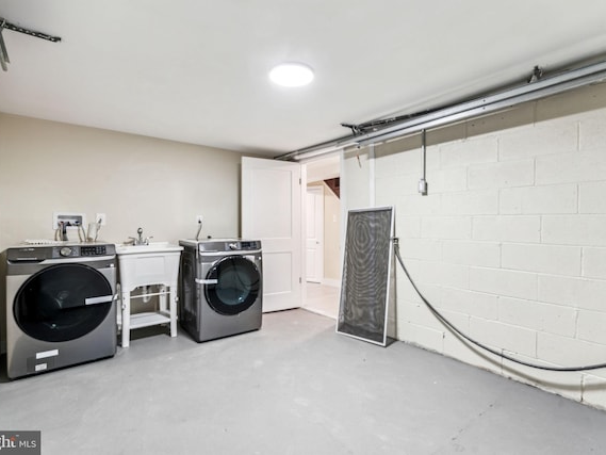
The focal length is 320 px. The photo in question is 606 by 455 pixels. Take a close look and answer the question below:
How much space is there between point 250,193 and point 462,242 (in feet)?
8.31

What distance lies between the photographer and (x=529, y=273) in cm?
225

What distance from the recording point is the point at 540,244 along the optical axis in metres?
2.20

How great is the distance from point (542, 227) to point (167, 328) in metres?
3.56

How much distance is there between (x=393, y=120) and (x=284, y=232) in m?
2.05

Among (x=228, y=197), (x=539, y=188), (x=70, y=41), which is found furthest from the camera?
(x=228, y=197)

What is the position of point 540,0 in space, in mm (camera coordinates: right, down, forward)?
(1059, -1011, 1422)

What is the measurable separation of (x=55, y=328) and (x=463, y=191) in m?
3.40

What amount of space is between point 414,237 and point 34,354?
321cm

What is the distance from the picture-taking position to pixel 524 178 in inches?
89.5

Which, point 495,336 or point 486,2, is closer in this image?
point 486,2

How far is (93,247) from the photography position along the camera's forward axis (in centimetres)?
269

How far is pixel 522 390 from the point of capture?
219cm

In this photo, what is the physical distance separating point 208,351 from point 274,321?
106 cm

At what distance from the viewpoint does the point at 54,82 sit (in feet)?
7.55

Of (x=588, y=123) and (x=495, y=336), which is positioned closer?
(x=588, y=123)

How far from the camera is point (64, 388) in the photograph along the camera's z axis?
2253mm

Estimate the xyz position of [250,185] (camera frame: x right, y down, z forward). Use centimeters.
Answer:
(-66, -53, 413)

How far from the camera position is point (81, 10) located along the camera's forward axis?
5.00 ft

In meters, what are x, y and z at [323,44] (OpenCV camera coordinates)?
(0.11, -1.01, 1.78)

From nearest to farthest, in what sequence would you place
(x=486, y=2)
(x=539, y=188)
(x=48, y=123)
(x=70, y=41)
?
(x=486, y=2), (x=70, y=41), (x=539, y=188), (x=48, y=123)

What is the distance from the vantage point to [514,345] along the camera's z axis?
233 centimetres

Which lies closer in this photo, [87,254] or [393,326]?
[87,254]
